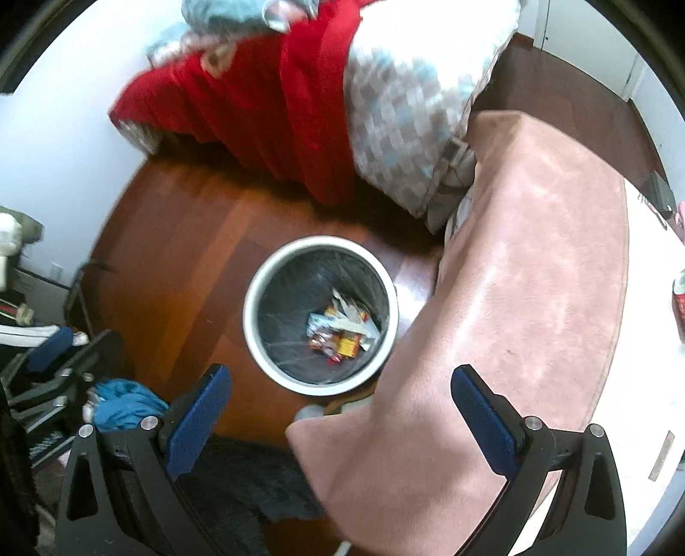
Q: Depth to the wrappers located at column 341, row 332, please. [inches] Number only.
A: 22.9
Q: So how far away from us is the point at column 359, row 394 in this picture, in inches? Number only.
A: 16.1
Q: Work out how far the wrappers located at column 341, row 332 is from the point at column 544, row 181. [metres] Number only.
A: 0.484
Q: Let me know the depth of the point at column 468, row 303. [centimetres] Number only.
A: 20.6
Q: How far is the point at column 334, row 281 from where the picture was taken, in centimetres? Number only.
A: 55.5
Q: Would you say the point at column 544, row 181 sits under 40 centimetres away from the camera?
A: Yep.
